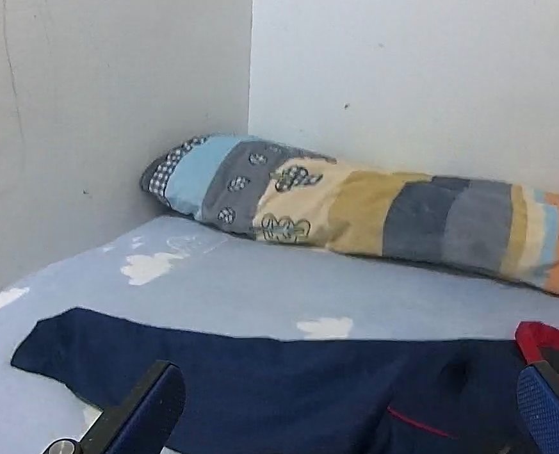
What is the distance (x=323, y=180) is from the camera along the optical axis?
81.0 centimetres

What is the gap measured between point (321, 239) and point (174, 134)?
22.35 inches

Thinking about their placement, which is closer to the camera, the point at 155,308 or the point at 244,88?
the point at 155,308

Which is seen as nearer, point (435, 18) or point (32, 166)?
point (32, 166)

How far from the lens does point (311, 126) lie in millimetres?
1298

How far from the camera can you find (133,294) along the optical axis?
0.64 meters

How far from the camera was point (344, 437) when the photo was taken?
1.012ft

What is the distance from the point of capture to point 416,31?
40.62 inches

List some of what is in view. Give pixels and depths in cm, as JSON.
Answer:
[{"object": "patchwork bolster", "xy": [484, 231], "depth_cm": 62.0}, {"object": "pale blue bed sheet", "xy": [241, 282], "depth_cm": 67.8}]

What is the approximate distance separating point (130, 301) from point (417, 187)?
570 millimetres

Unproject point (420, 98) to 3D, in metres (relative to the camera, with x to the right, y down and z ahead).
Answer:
(0.410, -0.393, 1.094)

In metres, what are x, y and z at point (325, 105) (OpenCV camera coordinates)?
(0.141, -0.397, 1.250)

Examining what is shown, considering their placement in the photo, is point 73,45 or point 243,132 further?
point 243,132

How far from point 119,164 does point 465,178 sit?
93.9 centimetres

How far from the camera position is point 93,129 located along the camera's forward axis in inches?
32.68

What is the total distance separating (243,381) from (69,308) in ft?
1.14

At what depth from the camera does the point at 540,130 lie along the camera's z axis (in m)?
0.94

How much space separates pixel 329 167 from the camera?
0.85m
